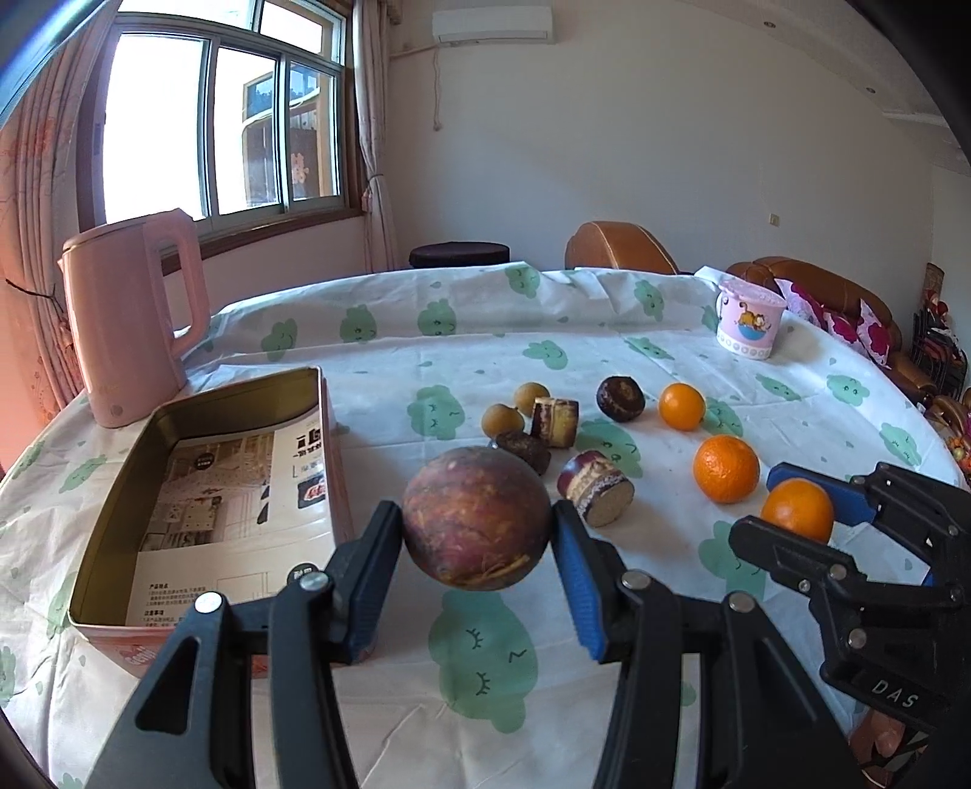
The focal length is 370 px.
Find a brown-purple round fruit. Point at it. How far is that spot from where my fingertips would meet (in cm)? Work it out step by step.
Where the fingertips would meet: pixel (474, 511), depth ≈ 13.1 cm
Brown-purple round fruit: pixel (477, 508), depth ≈ 9.9 cm
Ahead = object depth - fingertip depth = 9.9 - 13.1 = -3.2 cm
Right of the fingertips ≈ 0.1 cm
Down from the fingertips ≈ -0.9 cm
Straight-line distance = √(ahead² + right² + down²) = √((-3.2)² + 0.1² + (-0.9)²) = 3.3 cm
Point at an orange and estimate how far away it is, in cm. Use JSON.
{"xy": [726, 464], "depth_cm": 18.1}
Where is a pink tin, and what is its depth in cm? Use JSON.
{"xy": [750, 311], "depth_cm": 35.5}
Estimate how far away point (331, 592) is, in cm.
7.5
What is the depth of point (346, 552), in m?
0.091
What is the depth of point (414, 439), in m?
0.255
